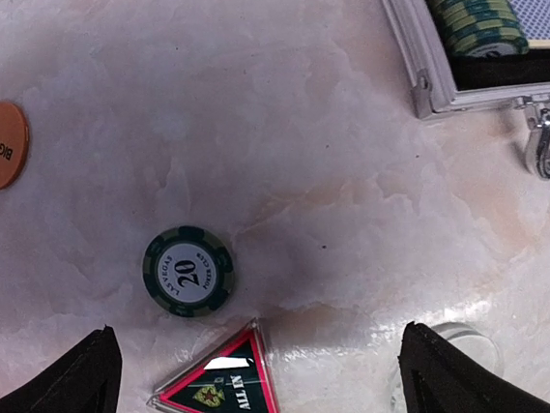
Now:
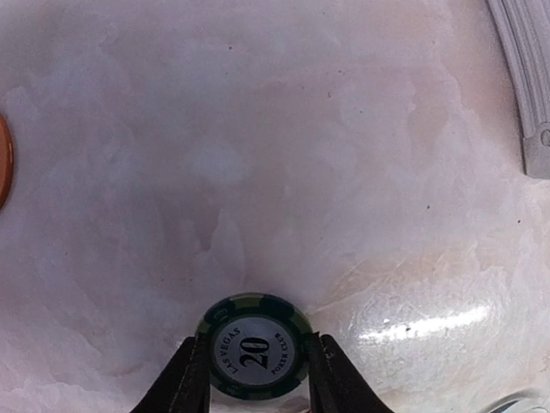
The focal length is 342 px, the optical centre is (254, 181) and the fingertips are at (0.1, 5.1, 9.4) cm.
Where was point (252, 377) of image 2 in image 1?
[191, 295]
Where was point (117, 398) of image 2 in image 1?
[101, 320]
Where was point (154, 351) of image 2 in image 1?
[128, 272]
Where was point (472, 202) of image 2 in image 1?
[367, 141]
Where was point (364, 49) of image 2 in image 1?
[271, 38]
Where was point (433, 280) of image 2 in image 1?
[340, 205]
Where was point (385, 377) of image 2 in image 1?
[312, 292]
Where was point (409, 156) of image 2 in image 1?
[308, 109]
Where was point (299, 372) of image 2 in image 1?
[224, 283]
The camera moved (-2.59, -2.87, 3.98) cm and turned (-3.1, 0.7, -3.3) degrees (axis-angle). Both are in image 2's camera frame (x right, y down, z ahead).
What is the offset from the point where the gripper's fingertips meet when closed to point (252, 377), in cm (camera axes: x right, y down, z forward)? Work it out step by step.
In image 1: (191, 295)
Lens distortion: too large to triangulate
Depth ≈ 9.9 cm
Right of the camera ≈ 0.0 cm
Down from the camera ≈ 6.4 cm
Offset = (right, down, depth) - fingertips = (0.0, 6.4, 9.9) - (0.1, 5.1, 9.4) = (-0.1, 1.3, 0.5) cm
Is that point where the fingertips would close? maybe
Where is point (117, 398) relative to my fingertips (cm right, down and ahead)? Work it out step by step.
In image 1: (101, 320)
Lens distortion: too large to triangulate
Depth ≈ 10.5 cm
Right of the camera ≈ -5.2 cm
Down from the camera ≈ 8.3 cm
Offset = (right, down, depth) - fingertips = (-5.2, 8.3, 10.5) - (0.1, 5.1, 9.4) = (-5.3, 3.2, 1.1) cm
Is that point where the fingertips would close? no
